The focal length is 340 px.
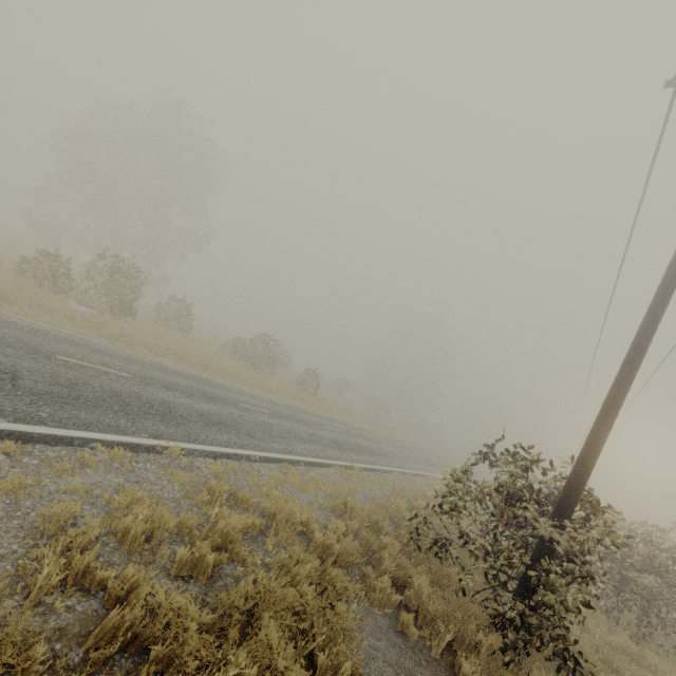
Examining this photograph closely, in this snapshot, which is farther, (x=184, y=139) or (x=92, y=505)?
(x=184, y=139)

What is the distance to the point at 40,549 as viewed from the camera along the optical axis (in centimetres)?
330

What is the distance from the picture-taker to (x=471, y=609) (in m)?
6.14

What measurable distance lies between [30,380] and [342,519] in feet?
22.7

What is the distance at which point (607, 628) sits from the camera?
8953mm

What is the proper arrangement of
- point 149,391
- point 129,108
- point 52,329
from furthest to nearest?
point 129,108 > point 52,329 > point 149,391

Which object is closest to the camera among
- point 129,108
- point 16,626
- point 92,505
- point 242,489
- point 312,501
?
point 16,626

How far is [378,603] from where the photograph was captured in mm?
5754

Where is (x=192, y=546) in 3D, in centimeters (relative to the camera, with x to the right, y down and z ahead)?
(-184, 265, 429)

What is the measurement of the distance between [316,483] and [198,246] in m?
30.8

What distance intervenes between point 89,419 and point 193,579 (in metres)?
3.70

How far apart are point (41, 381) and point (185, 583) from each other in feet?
16.5

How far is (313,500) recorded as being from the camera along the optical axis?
26.8 ft

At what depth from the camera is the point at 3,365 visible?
627 cm

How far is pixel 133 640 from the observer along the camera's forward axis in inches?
117

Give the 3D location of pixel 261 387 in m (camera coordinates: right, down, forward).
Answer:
(-4.79, 3.07, 21.16)

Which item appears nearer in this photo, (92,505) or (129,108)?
(92,505)

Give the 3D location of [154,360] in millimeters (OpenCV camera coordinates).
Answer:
(-7176, 889, 13234)

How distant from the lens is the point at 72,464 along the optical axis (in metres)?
4.98

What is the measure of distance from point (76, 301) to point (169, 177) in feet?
48.7

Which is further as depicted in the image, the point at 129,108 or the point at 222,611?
the point at 129,108
